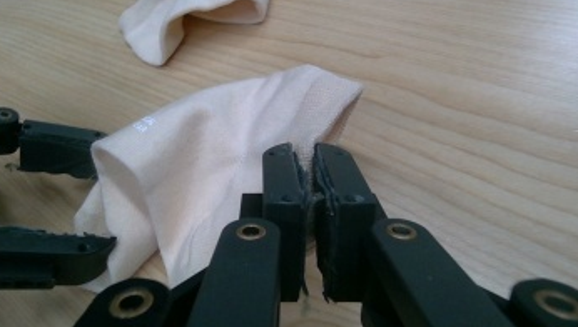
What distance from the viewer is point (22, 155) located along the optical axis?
152 mm

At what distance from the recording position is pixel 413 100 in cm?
16.5

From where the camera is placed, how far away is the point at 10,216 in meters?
0.17

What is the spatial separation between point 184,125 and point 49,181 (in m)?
0.12

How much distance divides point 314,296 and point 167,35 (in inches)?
6.40

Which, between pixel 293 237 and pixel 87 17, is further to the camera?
pixel 87 17

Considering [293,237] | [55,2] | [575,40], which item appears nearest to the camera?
[293,237]

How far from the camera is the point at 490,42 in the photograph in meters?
0.17

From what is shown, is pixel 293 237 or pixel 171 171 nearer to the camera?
pixel 293 237

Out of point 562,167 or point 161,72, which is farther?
point 161,72

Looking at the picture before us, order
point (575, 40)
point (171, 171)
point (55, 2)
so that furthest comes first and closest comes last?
point (55, 2), point (575, 40), point (171, 171)

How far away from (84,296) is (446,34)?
204mm

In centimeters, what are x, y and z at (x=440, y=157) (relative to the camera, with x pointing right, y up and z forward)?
(6.0, 0.2, 14.7)

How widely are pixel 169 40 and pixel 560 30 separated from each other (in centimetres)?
19.9

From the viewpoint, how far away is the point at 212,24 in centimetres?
22.6

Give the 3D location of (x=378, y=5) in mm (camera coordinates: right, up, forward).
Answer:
(50, 89, 205)

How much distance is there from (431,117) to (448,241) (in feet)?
0.18

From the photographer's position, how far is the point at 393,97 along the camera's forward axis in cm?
16.8

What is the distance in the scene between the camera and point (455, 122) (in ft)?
0.51

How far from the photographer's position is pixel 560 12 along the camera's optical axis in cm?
17.7

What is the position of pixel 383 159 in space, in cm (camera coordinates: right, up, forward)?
(3.9, 0.2, 15.2)

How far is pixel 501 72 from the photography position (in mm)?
164

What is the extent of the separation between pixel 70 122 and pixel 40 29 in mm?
121
